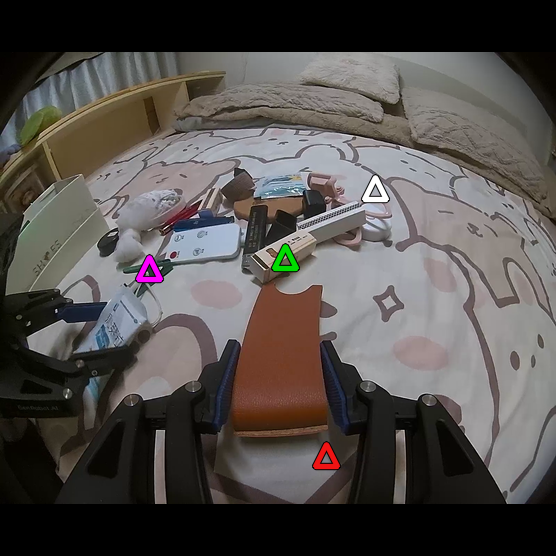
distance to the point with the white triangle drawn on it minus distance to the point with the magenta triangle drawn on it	97 millimeters
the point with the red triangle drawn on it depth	95 millimeters
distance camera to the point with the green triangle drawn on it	165 millimeters
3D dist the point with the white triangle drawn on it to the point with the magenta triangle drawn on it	320 millimeters
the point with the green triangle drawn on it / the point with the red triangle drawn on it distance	141 millimeters
